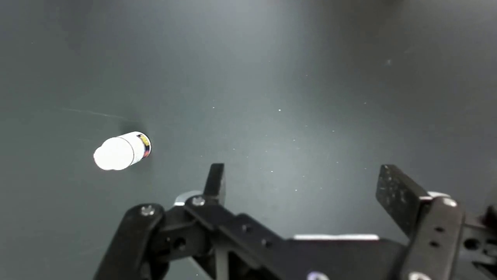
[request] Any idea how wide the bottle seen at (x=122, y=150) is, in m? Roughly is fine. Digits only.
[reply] 0.06
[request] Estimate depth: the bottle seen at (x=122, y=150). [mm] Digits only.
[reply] 482
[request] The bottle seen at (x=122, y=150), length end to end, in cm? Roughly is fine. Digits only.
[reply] 11
